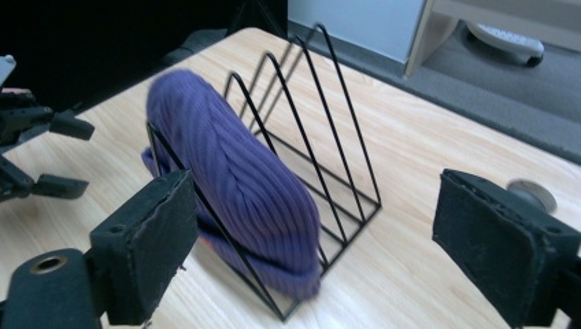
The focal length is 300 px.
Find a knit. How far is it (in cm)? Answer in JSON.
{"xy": [256, 195], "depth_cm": 18.1}
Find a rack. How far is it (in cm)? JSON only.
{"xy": [344, 192], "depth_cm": 34.5}
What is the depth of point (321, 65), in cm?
51.4
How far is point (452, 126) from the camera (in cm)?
41.2
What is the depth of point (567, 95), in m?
1.335
